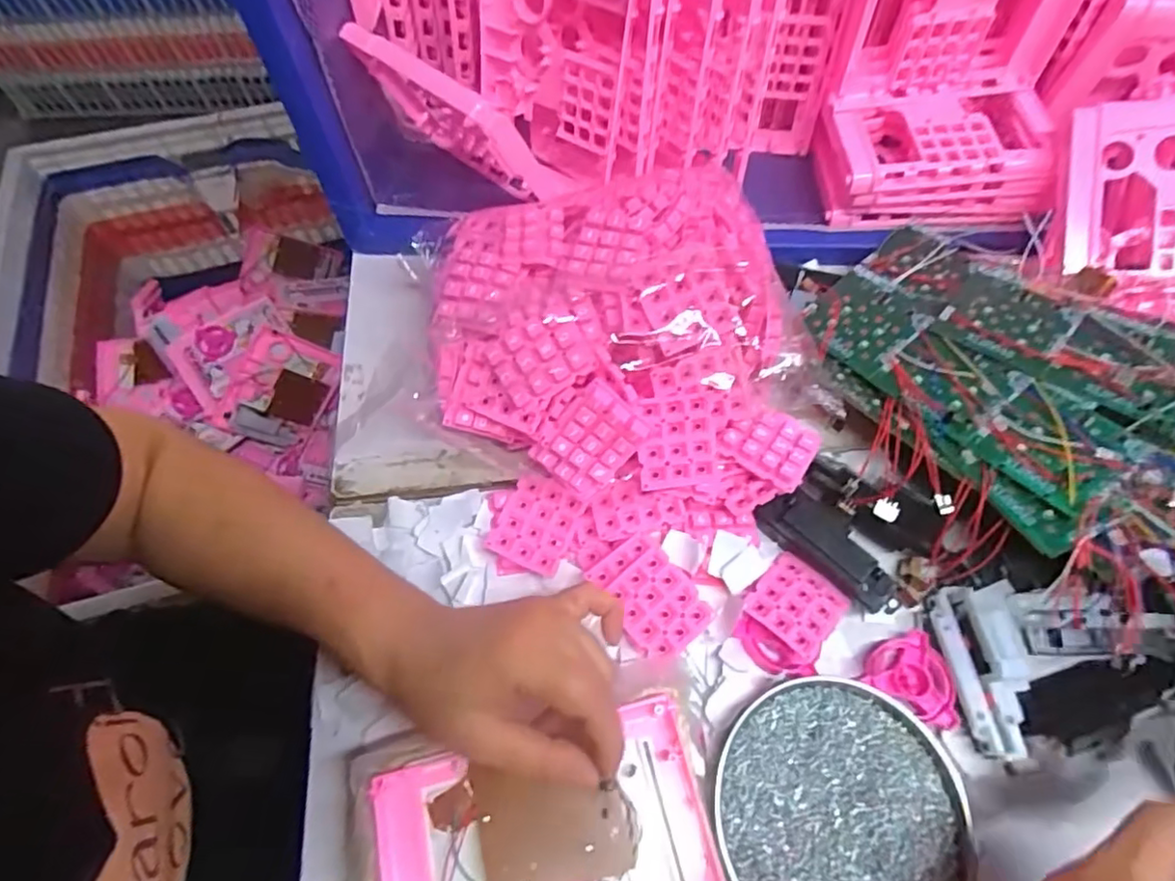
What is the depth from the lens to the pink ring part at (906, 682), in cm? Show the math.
Edge pixels: (864, 657), (959, 723)
Actual size across the view: about 7.0 cm
Size in the image = sqrt((959 - 864)^2 + (723 - 657)^2) = 116 px
Focal length: about 600 px
Depth = focal length * actual size / size in the image = 600 * 7.0 / 116 = 36.2 cm
